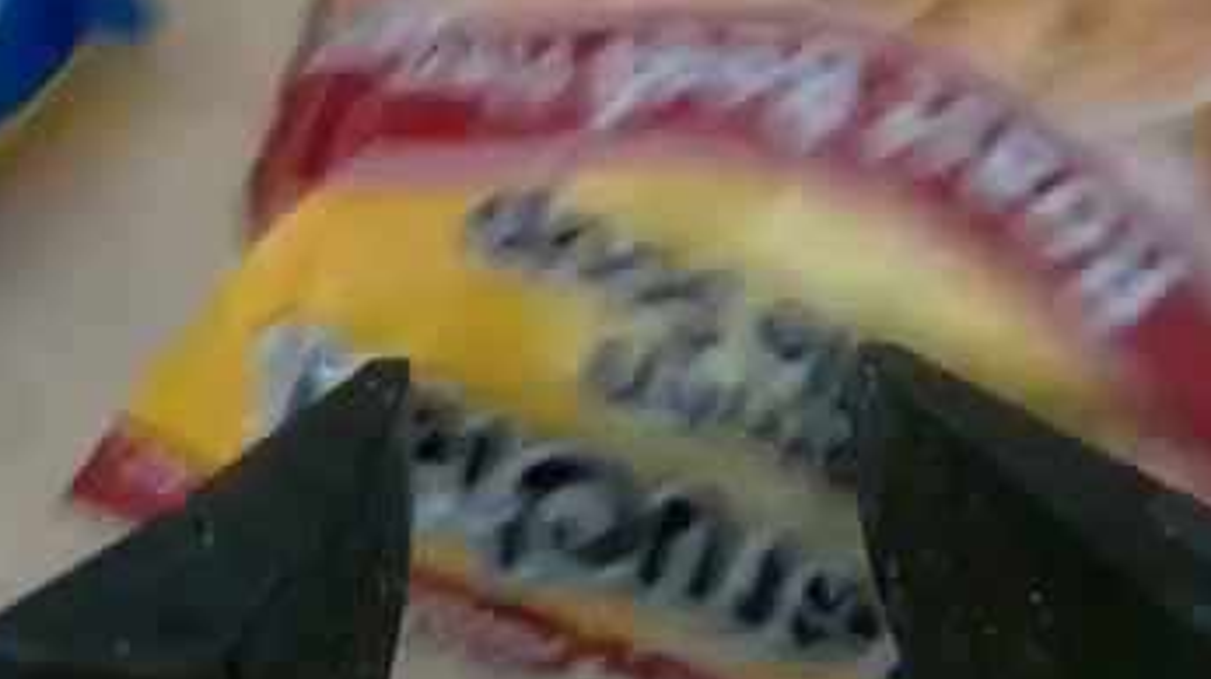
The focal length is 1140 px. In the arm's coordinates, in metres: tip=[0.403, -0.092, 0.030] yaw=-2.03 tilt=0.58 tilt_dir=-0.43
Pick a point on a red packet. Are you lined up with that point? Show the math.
Red packet: at (806, 264)
Where the gripper would land: (630, 424)
Error right in the picture: about 0.017 m
Error up in the picture: about 0.016 m
Picture right, in the arm's axes = (cos(yaw), sin(yaw)) = (cos(-2.03), sin(-2.03)) = (-0.443, -0.896)
Picture up, in the arm's axes = (-sin(yaw), cos(yaw)) = (0.896, -0.443)
Move = error right * picture right + error up * picture up = 0.017 * (-0.443, -0.896) + 0.016 * (0.896, -0.443) = (0.007, -0.022) m
Target = tip + move = (0.403, -0.092) + (0.007, -0.022) = (0.410, -0.114) m
Distance to move = sqrt(0.007^2 + (-0.022)^2) = 0.023 m
Lined up (within 0.02 m)? 0.023 >= 0.02, so no
